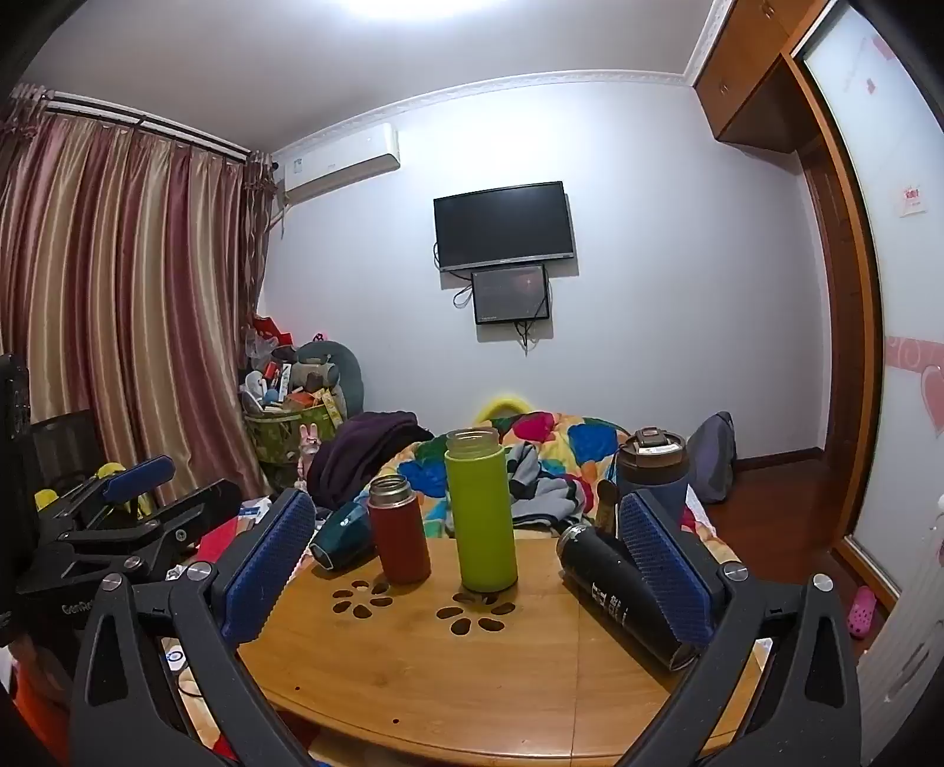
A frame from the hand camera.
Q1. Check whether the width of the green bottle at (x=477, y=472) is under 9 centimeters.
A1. Yes

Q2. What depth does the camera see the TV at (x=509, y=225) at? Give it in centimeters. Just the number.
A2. 180.8

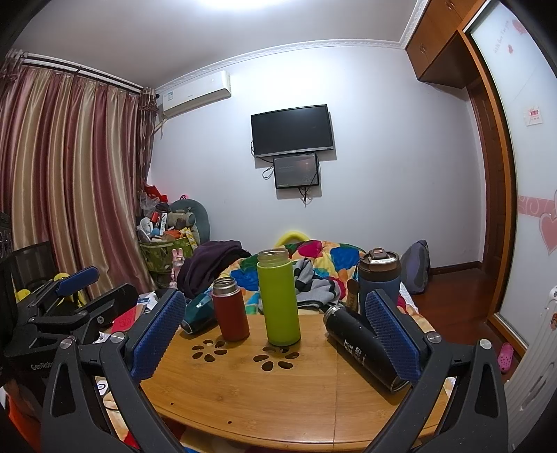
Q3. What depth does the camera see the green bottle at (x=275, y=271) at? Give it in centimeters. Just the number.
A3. 34.5

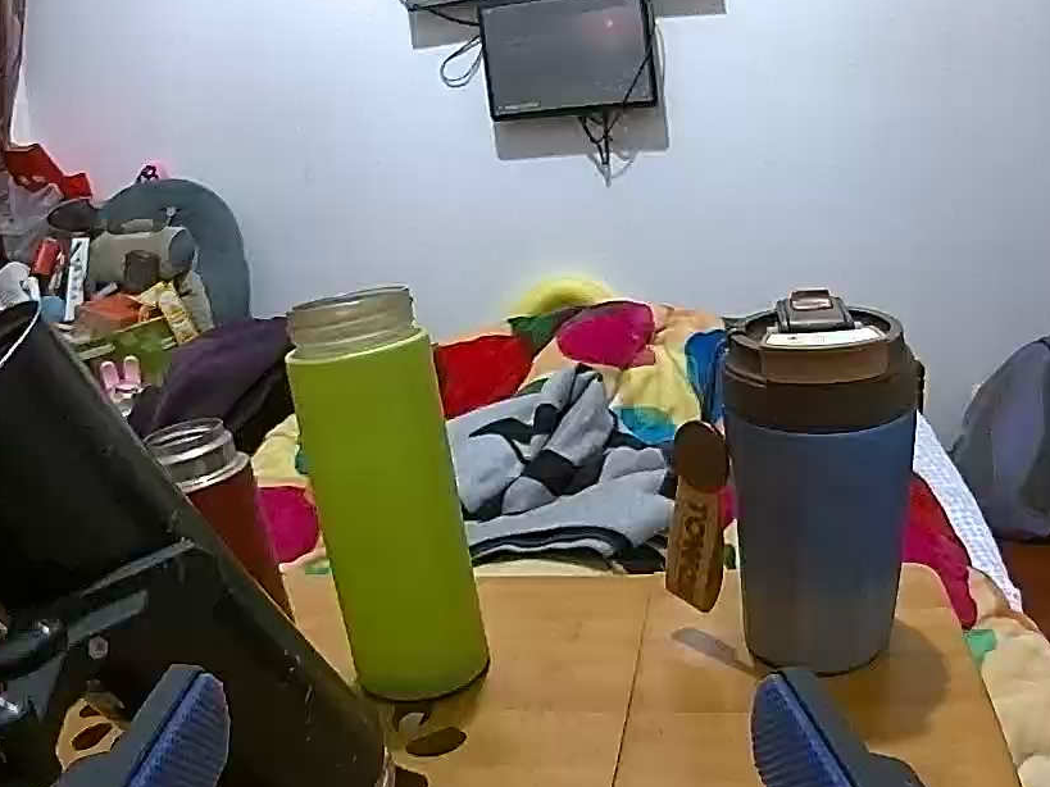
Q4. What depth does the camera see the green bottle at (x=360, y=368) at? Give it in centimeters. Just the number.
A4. 30.5

